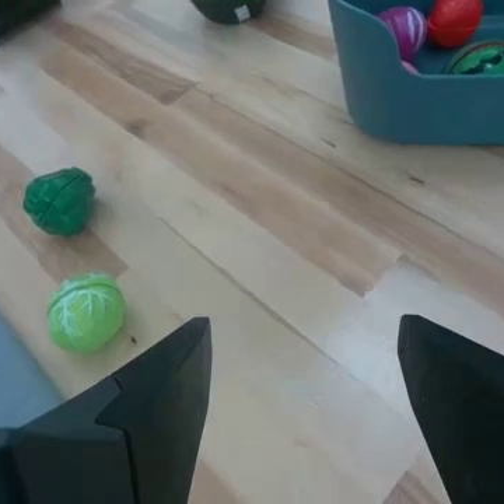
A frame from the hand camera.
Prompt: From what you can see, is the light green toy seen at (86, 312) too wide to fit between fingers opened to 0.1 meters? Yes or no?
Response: no

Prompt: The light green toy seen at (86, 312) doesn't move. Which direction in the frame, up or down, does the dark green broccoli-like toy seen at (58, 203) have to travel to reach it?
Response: down

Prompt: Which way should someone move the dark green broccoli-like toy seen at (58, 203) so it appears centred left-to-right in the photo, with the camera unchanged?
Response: right

